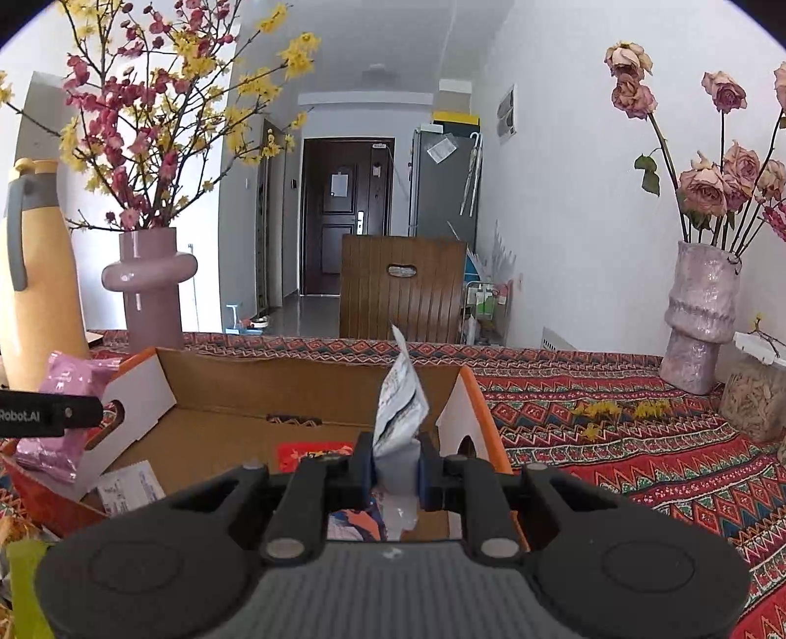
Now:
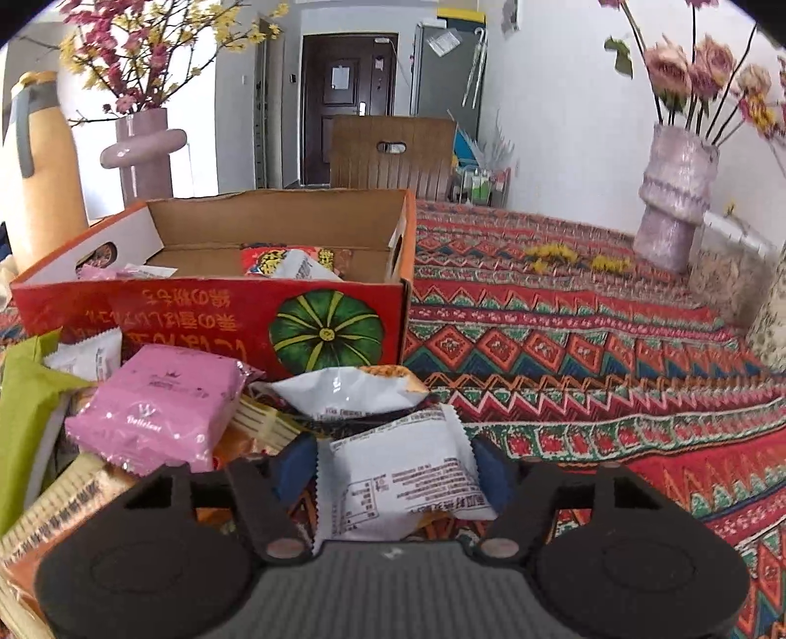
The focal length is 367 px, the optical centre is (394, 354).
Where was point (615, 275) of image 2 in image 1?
[656, 421]
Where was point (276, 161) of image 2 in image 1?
[276, 270]
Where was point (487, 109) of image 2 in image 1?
[484, 218]
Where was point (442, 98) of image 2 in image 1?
[440, 208]
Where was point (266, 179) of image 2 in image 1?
[266, 286]
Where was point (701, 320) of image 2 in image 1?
[738, 452]
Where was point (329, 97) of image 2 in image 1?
[328, 204]
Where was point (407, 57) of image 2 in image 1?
[404, 165]
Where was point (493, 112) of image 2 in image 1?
[491, 221]
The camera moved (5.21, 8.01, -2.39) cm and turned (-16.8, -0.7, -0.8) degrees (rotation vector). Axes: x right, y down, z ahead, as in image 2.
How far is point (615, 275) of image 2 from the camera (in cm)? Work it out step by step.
In image 1: (656, 421)
Lens distortion: too large to triangulate
Depth by eye ≈ 39.7 cm
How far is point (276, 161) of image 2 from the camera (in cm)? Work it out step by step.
In image 1: (276, 270)
Lens distortion: too large to triangulate
Depth by eye ≈ 323.6 cm
